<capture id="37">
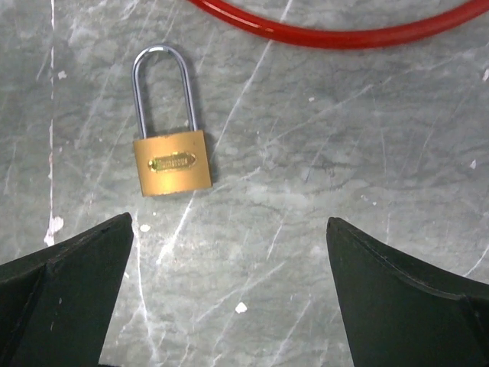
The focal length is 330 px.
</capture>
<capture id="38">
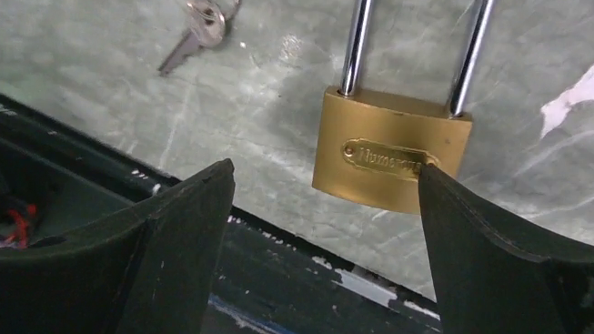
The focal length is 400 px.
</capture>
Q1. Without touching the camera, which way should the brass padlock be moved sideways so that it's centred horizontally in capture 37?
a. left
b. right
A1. b

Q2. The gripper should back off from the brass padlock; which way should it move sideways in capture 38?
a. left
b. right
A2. a

